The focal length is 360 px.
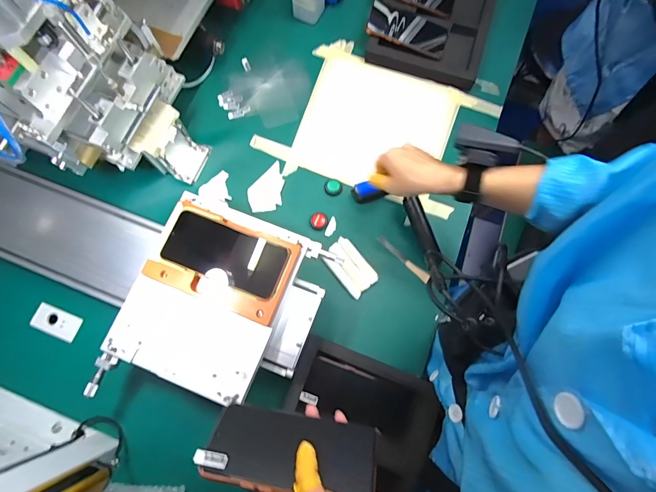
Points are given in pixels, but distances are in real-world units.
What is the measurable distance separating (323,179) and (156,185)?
28.8 centimetres

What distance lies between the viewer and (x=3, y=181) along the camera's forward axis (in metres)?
0.532

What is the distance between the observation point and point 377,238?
2.048 ft

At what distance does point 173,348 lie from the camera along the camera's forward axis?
465 millimetres

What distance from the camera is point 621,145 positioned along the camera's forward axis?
73.3 centimetres

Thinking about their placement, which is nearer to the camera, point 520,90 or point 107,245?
point 107,245

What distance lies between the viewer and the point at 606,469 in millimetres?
185

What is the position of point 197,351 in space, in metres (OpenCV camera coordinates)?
(-0.170, 0.137, 0.464)

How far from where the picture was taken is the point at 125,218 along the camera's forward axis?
54.0cm

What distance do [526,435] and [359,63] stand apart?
682 millimetres

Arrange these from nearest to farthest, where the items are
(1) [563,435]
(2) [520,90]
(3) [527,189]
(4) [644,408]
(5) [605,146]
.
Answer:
1. (4) [644,408]
2. (1) [563,435]
3. (3) [527,189]
4. (5) [605,146]
5. (2) [520,90]

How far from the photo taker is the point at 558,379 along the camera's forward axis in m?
0.226

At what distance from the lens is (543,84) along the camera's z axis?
123.6 cm

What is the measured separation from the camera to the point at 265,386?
1.696ft

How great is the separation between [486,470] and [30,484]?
0.457 m

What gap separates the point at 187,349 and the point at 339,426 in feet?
0.729

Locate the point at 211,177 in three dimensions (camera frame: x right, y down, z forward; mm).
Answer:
(-210, -123, 641)

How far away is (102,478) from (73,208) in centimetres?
36.8

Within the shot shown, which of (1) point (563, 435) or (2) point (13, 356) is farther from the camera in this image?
(2) point (13, 356)

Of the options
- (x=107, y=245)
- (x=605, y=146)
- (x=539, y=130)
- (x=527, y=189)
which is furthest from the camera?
(x=539, y=130)

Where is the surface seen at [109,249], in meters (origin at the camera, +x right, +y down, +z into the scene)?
(-0.320, 0.005, 0.522)

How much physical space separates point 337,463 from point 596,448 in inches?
8.99
